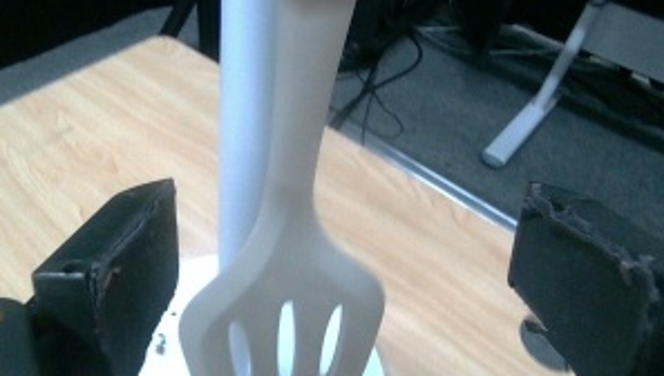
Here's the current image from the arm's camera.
estimated depth of point (16, 12): 1.19 m
estimated depth of point (593, 14): 1.41 m
estimated depth of point (81, 186): 0.43 m
estimated depth of point (52, 16): 1.26 m
